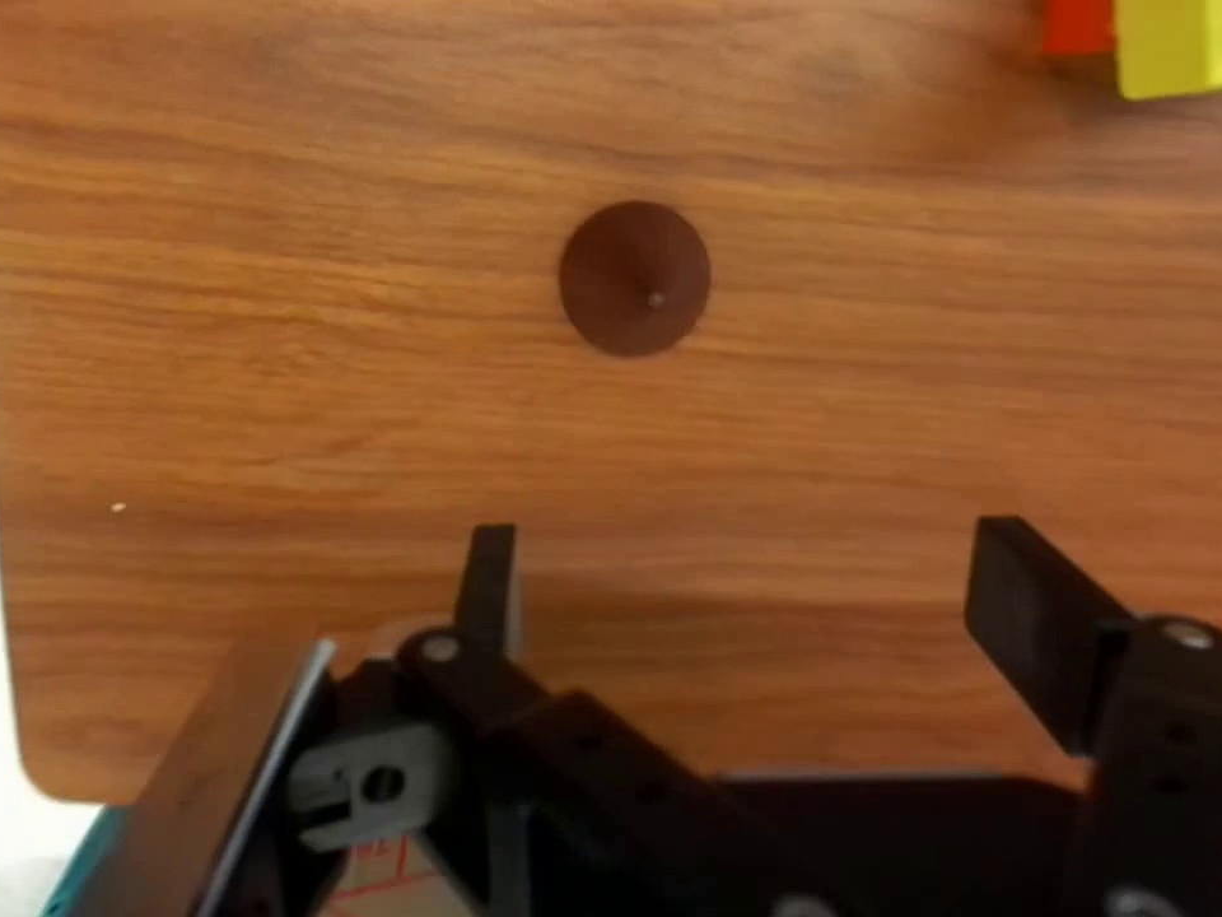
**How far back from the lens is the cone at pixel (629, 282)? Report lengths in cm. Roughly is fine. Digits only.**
24

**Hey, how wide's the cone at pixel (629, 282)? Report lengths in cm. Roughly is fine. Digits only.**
4

